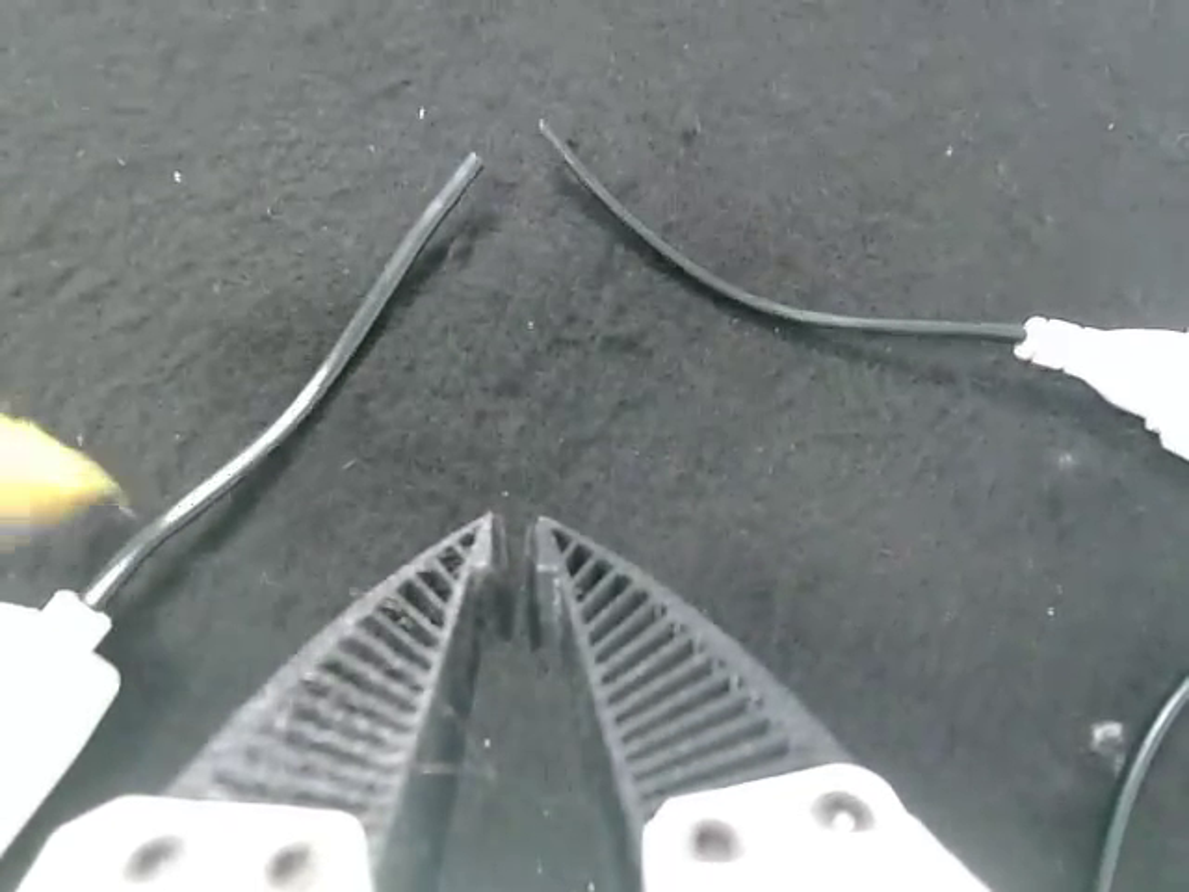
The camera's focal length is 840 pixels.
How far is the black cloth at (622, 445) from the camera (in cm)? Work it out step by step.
Real size ≈ 24.1 cm
Edge pixels: (82, 445), (1156, 445)
Apparent size = 1156 - 82 = 1074 px
Depth = focal length × real size / apparent size = 840 × 24.1 / 1074 = 18.8 cm
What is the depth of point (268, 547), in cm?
18.2
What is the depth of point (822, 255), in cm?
20.6
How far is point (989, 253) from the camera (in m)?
0.206
